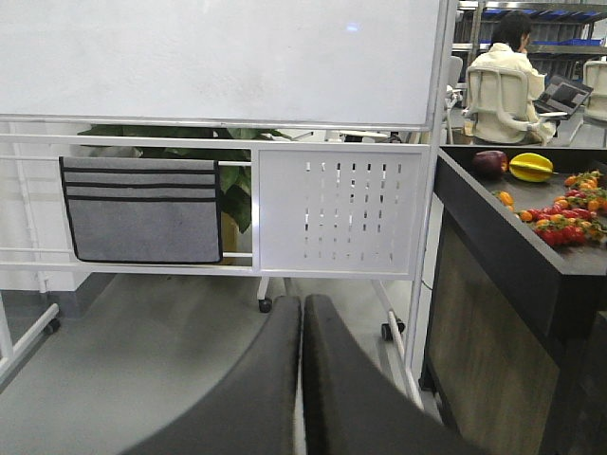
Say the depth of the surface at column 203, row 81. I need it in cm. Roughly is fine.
113 cm
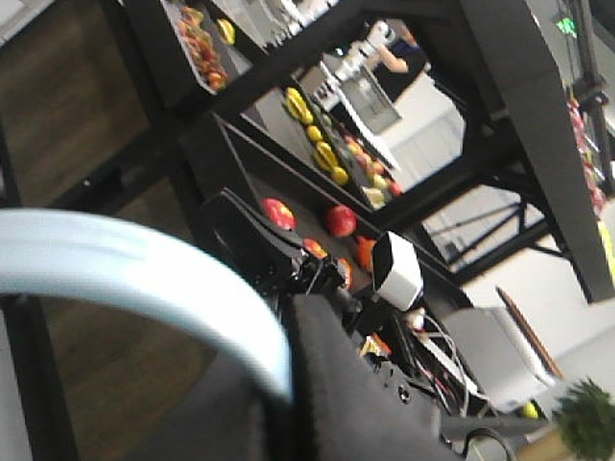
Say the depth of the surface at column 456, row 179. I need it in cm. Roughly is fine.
236 cm
